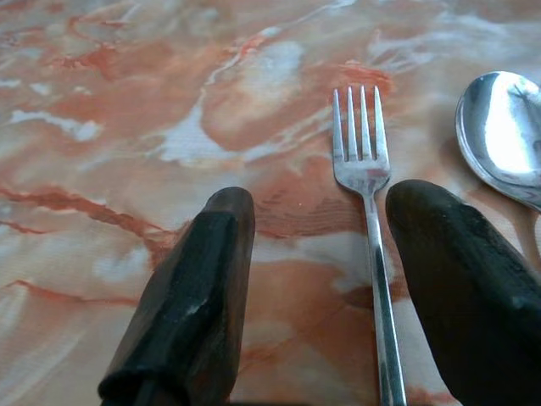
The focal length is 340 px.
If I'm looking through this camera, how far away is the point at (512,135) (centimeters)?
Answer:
13.4cm
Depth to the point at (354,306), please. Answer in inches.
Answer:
4.6in
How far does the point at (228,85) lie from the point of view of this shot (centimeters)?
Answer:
20.6cm
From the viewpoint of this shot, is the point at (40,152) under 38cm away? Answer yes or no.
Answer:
Yes
